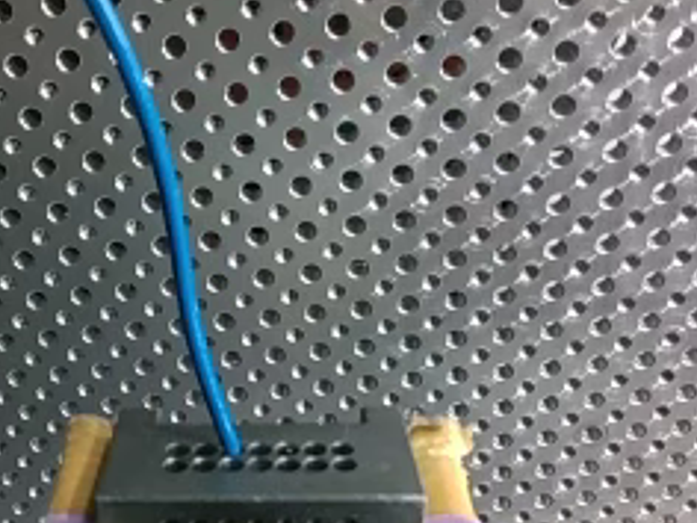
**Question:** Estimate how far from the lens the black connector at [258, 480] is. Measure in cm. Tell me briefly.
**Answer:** In camera coordinates, the black connector at [258, 480] has a depth of 10.5 centimetres.

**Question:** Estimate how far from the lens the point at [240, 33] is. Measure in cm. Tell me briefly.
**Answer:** In camera coordinates, the point at [240, 33] has a depth of 32.6 centimetres.

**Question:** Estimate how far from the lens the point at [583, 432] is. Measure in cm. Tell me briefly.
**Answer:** In camera coordinates, the point at [583, 432] has a depth of 42.4 centimetres.

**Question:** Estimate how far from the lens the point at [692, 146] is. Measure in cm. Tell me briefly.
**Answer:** In camera coordinates, the point at [692, 146] has a depth of 35.8 centimetres.

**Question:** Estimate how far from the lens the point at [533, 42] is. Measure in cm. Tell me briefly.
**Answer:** In camera coordinates, the point at [533, 42] has a depth of 33.5 centimetres.

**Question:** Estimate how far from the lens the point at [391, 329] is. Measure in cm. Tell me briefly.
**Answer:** In camera coordinates, the point at [391, 329] has a depth of 39.1 centimetres.

